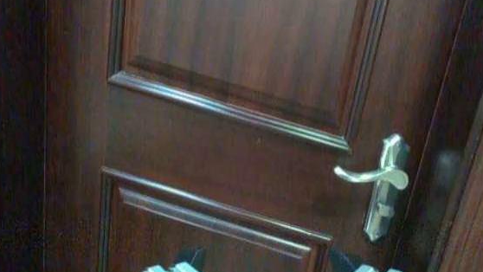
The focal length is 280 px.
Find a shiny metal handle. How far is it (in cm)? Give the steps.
Position in the image: (392, 175)
Endpoints: (334, 168), (408, 180)
Span in pixels = √((408 − 334)² + (180 − 168)²) = 75 px
Actual span ≈ 11.4 cm
Depth = focal length × actual span ÷ span in pixels = 280 × 11.4 ÷ 75 = 42.6 cm
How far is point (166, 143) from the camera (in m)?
0.507
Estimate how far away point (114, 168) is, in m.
0.523
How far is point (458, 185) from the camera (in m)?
0.386
